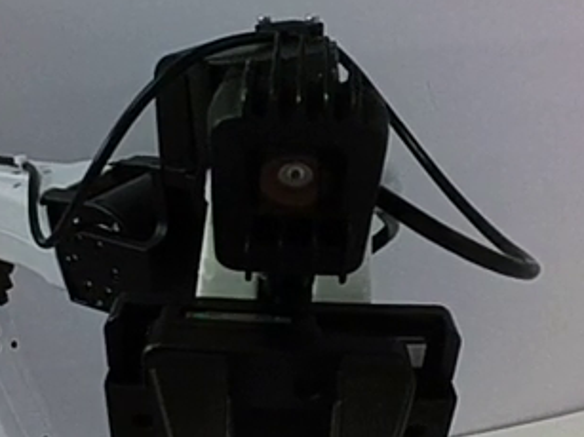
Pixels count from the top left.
How far is point [204, 78] from where the picture was taken? No need to be exact.
It's 0.24 m away.
Let me know the depth of point [427, 380]. No need to be exact.
Maybe 0.20 m.
How far is point [204, 78] to point [271, 135]? No need to be exact.
Straight line: 0.12 m.
Say which is nearer to the lens: point [486, 105] or point [274, 141].
That's point [274, 141].
When you look at this photo, can you tell me which of the two, point [562, 27] or point [271, 135], is positioned farther away from the camera that took it?
Looks like point [562, 27].
